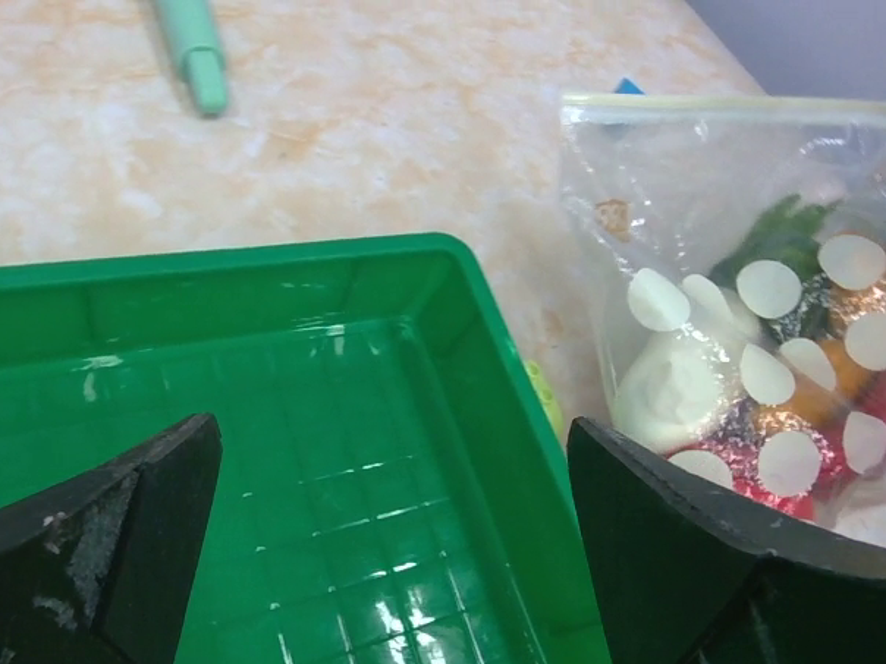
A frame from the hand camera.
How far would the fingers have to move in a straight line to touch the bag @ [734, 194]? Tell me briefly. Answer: That's about 0.28m.
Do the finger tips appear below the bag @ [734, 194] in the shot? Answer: Yes.
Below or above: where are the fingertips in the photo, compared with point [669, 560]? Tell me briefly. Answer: In the photo, the fingertips are above point [669, 560].
